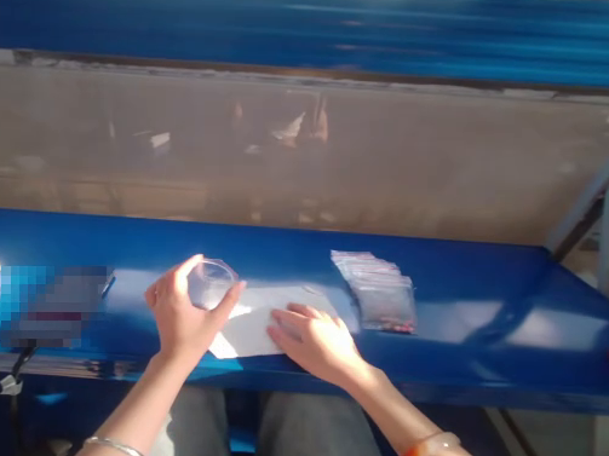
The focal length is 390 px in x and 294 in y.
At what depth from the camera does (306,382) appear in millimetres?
458

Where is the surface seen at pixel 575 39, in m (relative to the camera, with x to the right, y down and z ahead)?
(0.136, -0.128, 0.220)

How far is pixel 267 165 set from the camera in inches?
48.44

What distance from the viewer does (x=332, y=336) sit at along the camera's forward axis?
0.424 meters

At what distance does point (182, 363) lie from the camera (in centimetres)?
36.6

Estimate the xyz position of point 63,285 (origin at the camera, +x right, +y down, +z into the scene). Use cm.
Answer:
(-31.0, 9.9, 45.8)

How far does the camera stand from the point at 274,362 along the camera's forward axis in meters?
0.434

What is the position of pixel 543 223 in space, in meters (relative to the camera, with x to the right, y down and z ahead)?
(0.595, -0.014, 1.085)

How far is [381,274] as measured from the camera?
0.590m

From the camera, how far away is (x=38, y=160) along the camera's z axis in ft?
3.896

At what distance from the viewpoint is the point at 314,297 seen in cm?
54.6

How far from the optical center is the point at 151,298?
0.406 meters
